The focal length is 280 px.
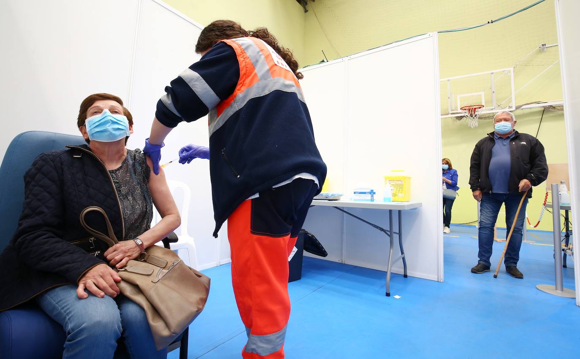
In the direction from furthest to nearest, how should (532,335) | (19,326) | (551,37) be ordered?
(551,37)
(532,335)
(19,326)

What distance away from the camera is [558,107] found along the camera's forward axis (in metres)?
5.22

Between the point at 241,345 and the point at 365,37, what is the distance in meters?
6.56

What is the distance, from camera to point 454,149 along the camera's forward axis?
630 centimetres

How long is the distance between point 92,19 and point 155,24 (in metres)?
0.49

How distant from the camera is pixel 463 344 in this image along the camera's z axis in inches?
56.6

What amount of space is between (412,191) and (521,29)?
5.26 meters

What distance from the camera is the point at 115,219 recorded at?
37.3 inches

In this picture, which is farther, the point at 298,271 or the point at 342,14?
the point at 342,14

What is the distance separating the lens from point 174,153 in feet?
7.74

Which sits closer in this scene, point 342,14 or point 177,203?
point 177,203

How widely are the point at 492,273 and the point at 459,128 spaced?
4.48m

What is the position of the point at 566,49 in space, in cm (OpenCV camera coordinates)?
(197, -93, 199)

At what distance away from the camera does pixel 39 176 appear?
876mm

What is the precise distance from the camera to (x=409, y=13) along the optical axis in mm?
5793

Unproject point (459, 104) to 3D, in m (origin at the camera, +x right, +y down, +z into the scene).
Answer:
(3.65, -1.61, 6.00)

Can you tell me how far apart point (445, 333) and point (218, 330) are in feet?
4.13

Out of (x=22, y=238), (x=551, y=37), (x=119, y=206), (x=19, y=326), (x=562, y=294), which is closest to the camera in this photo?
(x=19, y=326)

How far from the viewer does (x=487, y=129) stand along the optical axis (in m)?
5.92

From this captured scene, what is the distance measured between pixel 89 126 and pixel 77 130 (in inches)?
36.6

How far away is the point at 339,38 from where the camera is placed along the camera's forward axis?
6.41 meters

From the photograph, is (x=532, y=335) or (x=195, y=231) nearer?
(x=532, y=335)

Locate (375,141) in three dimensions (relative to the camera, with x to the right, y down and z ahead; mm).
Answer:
(875, -387, 2842)
